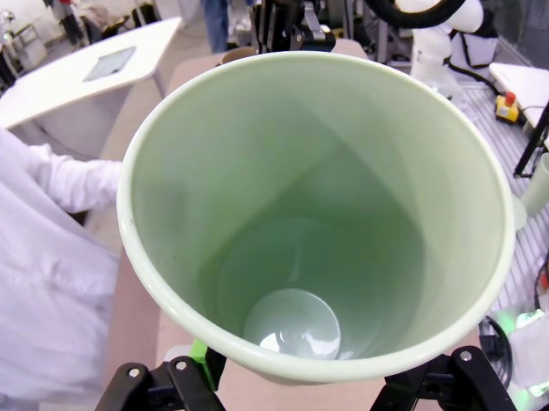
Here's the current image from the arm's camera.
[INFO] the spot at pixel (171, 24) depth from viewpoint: 1.3 m
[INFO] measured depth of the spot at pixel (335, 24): 2.5 m
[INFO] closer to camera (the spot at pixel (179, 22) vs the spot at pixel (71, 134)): The spot at pixel (179, 22)
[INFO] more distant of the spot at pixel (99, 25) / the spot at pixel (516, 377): The spot at pixel (99, 25)
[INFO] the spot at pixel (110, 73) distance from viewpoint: 1.1 m
